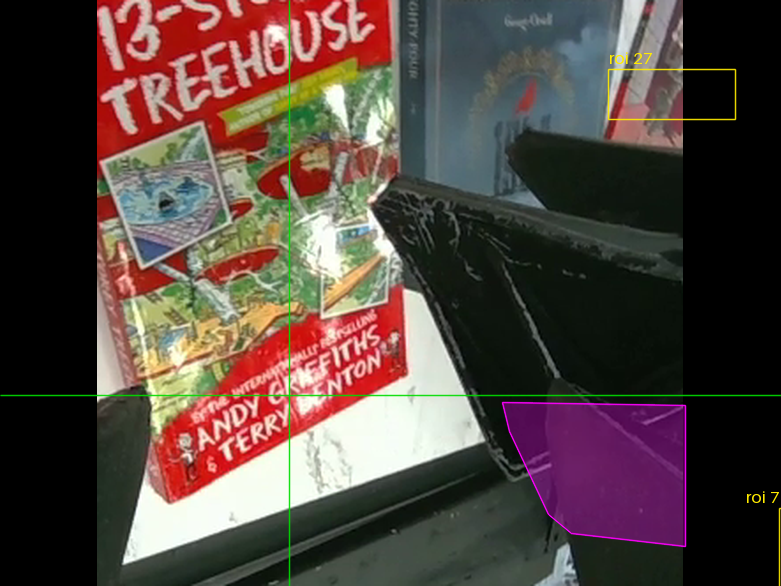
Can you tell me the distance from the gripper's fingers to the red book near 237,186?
roughly 121 mm

